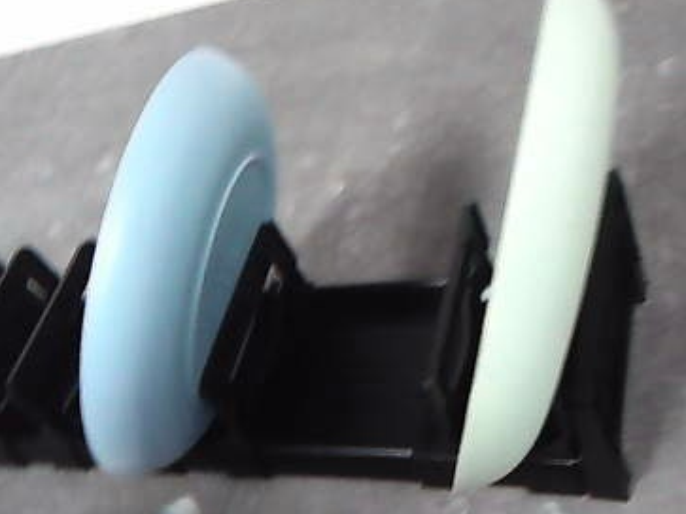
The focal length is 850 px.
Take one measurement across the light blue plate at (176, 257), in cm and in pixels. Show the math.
True span ≈ 18.3 cm
Opposite edges: (113, 471), (234, 61)
Apparent span = √((234 - 113)² + (471 - 61)²) = 427 px
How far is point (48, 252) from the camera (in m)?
0.647
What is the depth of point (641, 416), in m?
0.383
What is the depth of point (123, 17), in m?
0.821
